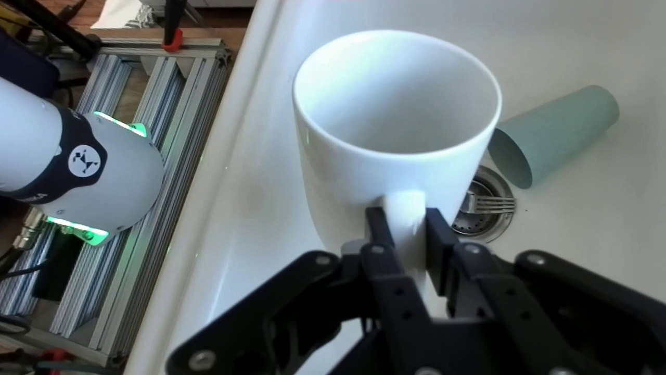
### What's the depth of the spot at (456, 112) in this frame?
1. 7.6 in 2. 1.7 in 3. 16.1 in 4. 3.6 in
1

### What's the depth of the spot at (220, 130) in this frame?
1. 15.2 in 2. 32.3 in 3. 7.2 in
1

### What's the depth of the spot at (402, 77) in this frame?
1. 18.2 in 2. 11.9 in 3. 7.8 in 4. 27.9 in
3

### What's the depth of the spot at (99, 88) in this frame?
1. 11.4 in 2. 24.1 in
2

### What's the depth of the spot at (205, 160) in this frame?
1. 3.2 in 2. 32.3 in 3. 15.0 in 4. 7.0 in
3

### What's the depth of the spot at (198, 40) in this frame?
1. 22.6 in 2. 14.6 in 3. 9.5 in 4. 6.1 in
1

